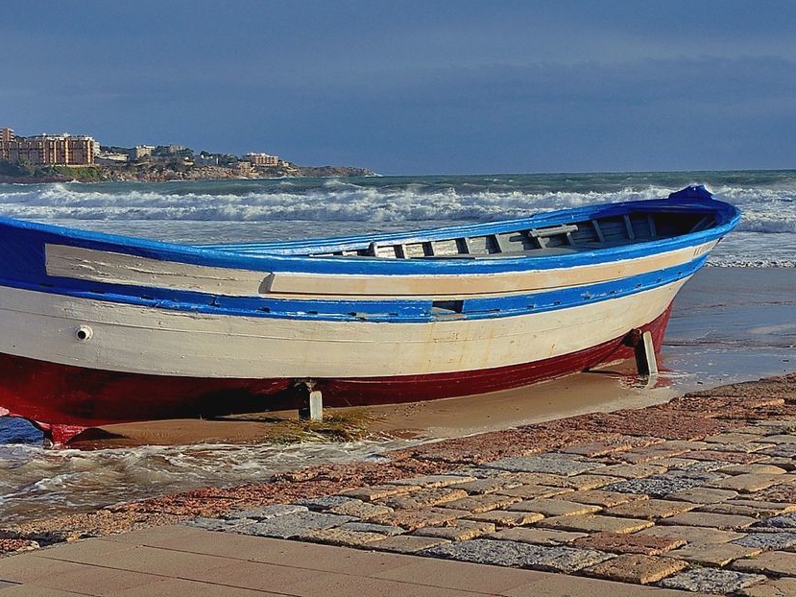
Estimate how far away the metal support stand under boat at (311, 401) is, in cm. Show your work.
Opposite edges: (308, 380), (312, 422)
Actual size ≈ 29.9 cm
Size in pixels = √((312 - 308)² + (422 - 380)²) = 42 px
Focal length ≈ 1180 px
Distance from the camera = focal length · actual size / size in pixels = 1180 · 29.9 / 42 = 840.0 cm
